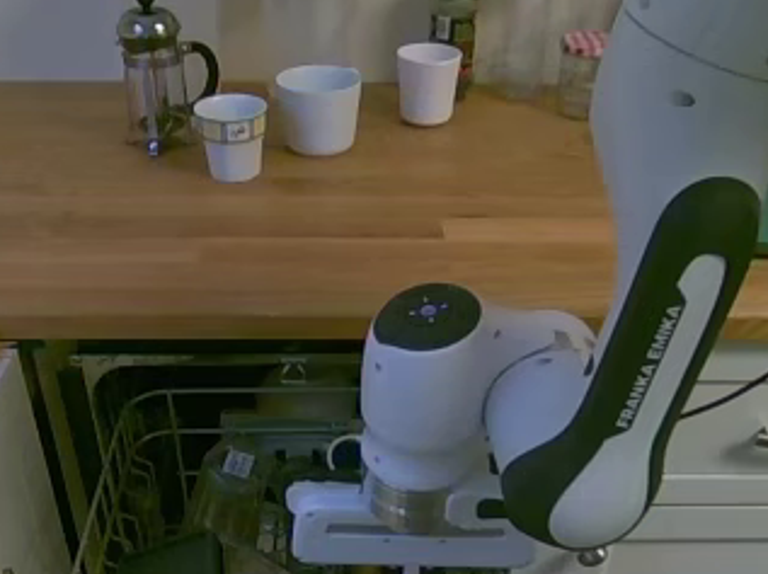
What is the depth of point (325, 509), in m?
0.744
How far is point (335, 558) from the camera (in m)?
0.784
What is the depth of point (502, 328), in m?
0.633
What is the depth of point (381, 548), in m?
0.773
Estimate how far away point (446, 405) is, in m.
0.632
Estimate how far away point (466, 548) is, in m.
0.768
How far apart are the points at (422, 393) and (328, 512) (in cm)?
16.3
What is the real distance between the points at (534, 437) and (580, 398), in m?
0.046
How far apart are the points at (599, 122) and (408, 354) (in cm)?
17.8
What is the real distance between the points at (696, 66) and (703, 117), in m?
0.026
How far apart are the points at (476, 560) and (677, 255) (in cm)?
34.6
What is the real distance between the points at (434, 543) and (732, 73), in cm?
41.2
